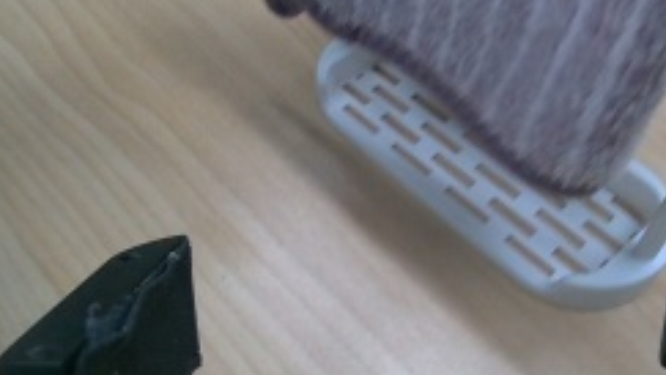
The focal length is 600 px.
Comparing the surface at x=223, y=244 with the surface at x=407, y=351, the nearer to the camera is the surface at x=407, y=351.
In this image, the surface at x=105, y=105 is behind the surface at x=154, y=234 by roughly 1.9 inches.
From the viewpoint of this photo, the surface at x=228, y=359 is 8.1 inches away.
The surface at x=541, y=151 lies at roughly 6.5 inches from the camera.
The distance from the camera to the surface at x=431, y=214 is 9.2 inches.
